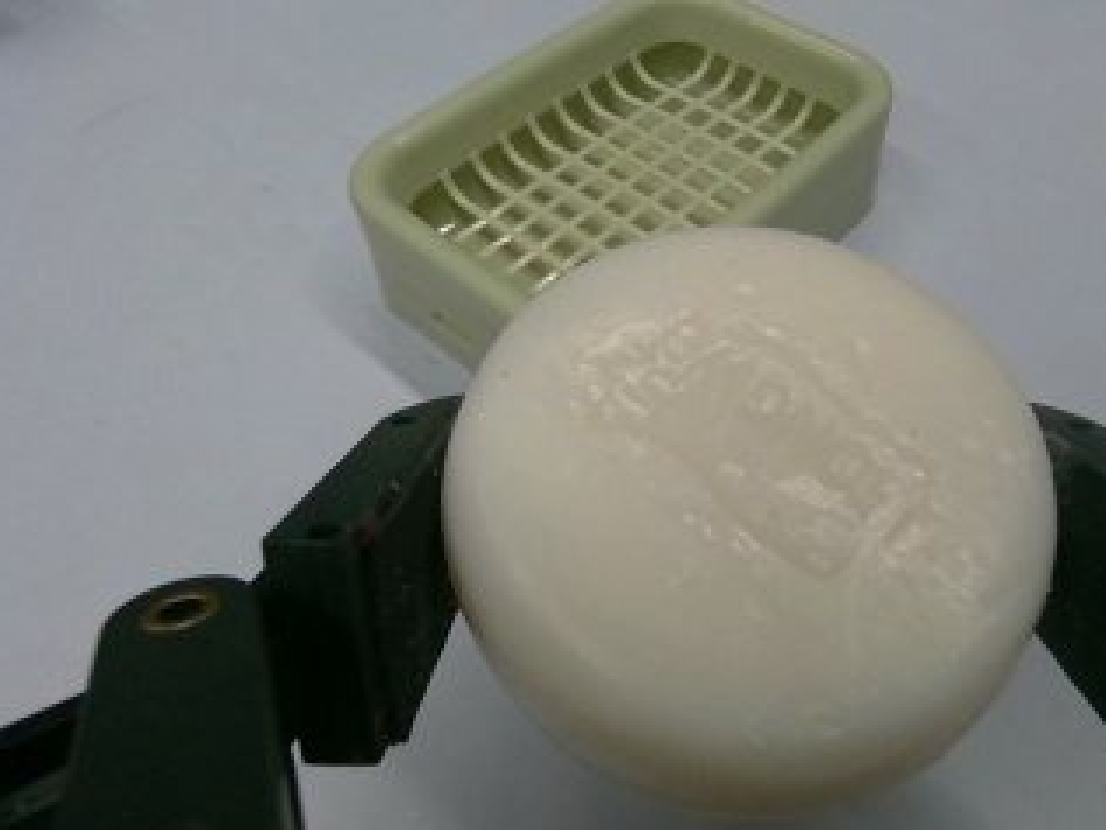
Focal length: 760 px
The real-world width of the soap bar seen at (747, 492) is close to 0.06 metres.
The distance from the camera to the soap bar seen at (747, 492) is 0.07 metres.
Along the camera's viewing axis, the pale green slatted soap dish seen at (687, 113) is 0.21 metres out.
